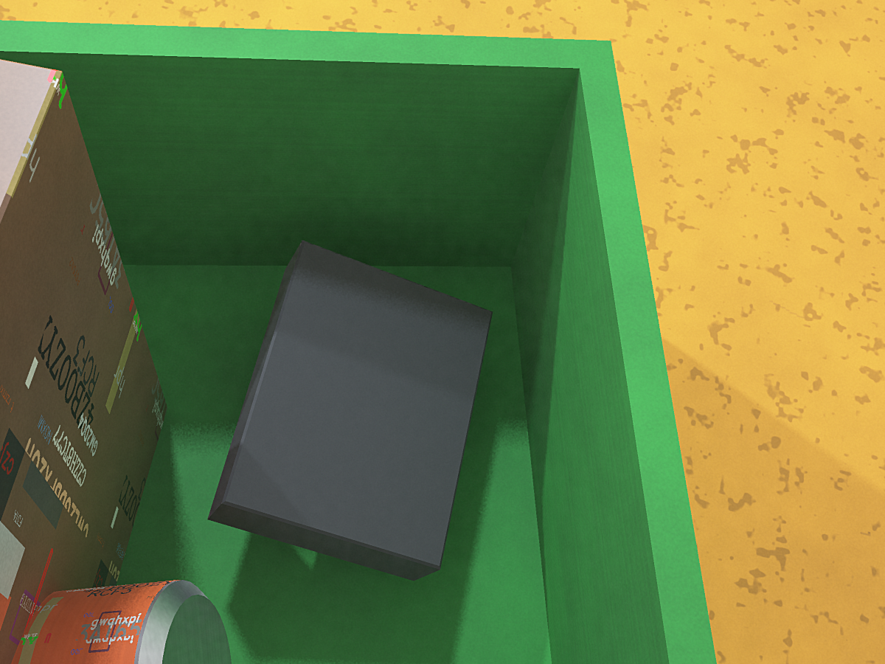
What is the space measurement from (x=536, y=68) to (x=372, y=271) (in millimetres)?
85

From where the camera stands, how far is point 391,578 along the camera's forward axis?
0.352 m

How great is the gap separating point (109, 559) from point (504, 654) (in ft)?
0.428

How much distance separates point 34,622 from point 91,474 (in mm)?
45

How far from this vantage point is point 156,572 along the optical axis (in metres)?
0.344

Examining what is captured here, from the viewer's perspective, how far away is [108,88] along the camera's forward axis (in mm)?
303

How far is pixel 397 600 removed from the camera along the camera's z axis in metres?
0.349

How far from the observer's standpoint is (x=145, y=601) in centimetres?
25.4

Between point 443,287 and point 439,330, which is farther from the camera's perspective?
point 443,287

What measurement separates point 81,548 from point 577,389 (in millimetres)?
148

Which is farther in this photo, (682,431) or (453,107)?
(682,431)

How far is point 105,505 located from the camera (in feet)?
1.008

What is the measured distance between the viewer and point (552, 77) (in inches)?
12.24

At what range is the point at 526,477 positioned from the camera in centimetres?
37.3

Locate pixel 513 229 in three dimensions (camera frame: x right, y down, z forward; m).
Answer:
(0.026, -0.038, 0.387)

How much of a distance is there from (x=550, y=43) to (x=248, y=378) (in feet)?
0.524

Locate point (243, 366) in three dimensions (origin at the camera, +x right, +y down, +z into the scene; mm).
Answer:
(-72, 12, 380)

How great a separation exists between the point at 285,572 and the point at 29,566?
0.114 m

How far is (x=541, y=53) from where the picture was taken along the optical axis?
0.309 m

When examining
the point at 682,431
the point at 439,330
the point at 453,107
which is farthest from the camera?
the point at 682,431

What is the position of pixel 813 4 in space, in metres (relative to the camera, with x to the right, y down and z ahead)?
(0.177, -0.156, 0.500)

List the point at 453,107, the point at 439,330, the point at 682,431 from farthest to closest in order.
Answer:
the point at 682,431, the point at 439,330, the point at 453,107

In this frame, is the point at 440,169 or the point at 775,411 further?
the point at 775,411
